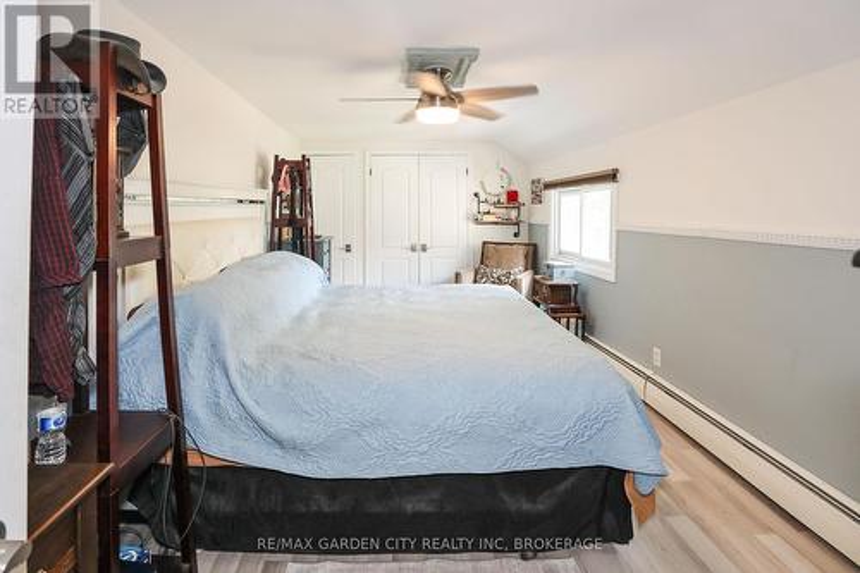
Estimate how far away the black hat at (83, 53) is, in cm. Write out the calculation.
Edge pixels: (52, 54), (160, 67)
Real size ≈ 27.2 cm
Apparent size = √((160 − 52)² + (67 − 54)²) = 109 px
Focal length ≈ 560 px
Depth = focal length × real size / apparent size = 560 × 27.2 / 109 = 139.7 cm
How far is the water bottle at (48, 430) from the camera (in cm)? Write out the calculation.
Edge pixels: (51, 406), (51, 465)
Real size ≈ 14.1 cm
Apparent size = 465 − 406 = 59 px
Depth = focal length × real size / apparent size = 560 × 14.1 / 59 = 133.8 cm
